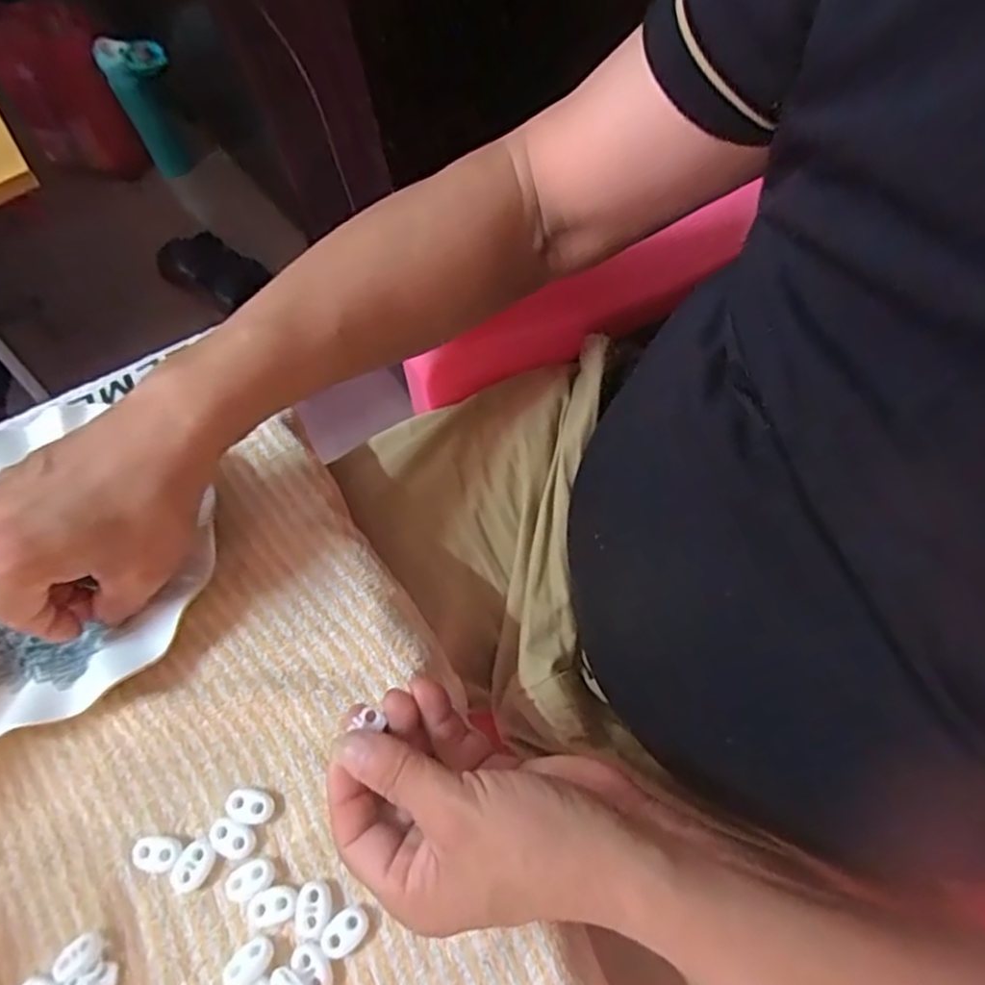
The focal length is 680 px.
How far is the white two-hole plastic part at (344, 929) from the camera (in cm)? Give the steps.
Edges: (366, 912), (324, 954)
Actual size ≈ 2.6 cm
Size in pixels = √((366 − 324)² + (954 − 912)²) = 59 px
Depth = focal length × actual size / size in pixels = 680 × 2.6 / 59 = 30.0 cm
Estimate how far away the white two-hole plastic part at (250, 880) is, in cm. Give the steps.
Edges: (226, 896), (273, 863)
Actual size ≈ 2.6 cm
Size in pixels = √((273 − 226)² + (896 − 863)²) = 57 px
Depth = focal length × actual size / size in pixels = 680 × 2.6 / 57 = 31.0 cm
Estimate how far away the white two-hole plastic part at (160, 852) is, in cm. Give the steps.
Edges: (130, 854), (180, 853)
Actual size ≈ 2.4 cm
Size in pixels = √((180 − 130)² + (854 − 853)²) = 50 px
Depth = focal length × actual size / size in pixels = 680 × 2.4 / 50 = 32.6 cm
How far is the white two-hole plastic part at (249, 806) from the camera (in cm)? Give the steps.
Edges: (224, 807), (275, 807)
Actual size ≈ 2.5 cm
Size in pixels = 275 − 224 = 51 px
Depth = focal length × actual size / size in pixels = 680 × 2.5 / 51 = 33.3 cm
